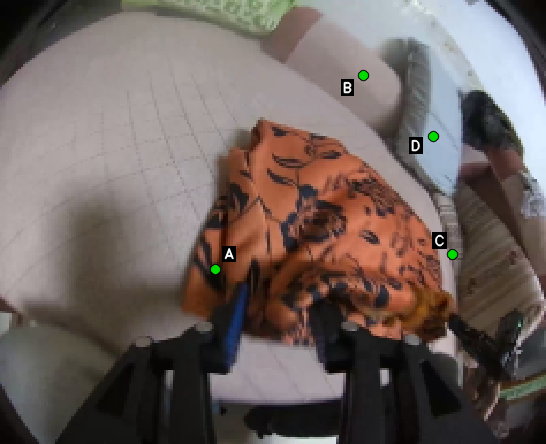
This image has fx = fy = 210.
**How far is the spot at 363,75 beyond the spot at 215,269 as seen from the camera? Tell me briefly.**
It's 32.9 centimetres farther away.

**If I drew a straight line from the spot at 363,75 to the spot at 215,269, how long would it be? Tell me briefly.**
Approximately 68.4 centimetres.

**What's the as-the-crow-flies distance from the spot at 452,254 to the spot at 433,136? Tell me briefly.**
Straight line: 41.3 centimetres.

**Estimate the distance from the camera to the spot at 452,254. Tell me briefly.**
The camera is 55.2 centimetres from the spot at 452,254.

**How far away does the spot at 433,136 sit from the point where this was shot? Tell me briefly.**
That's 47.8 centimetres.

